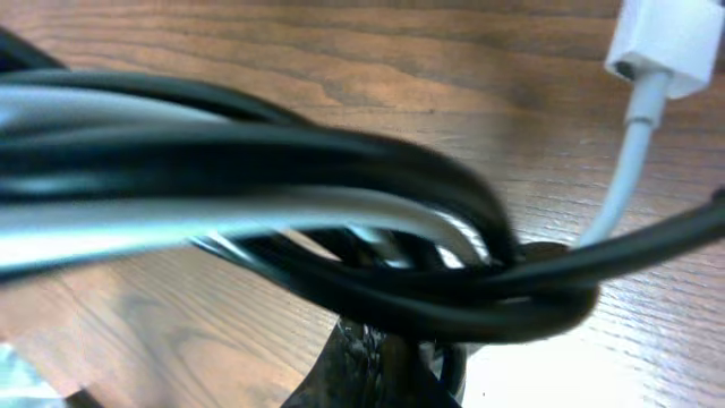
Camera distance of the white plug @ (671, 41)? 10.6 cm
how much sideways and how much vertical for the gripper to target the white plug @ (671, 41) 9.0 cm to the right, 7.0 cm up
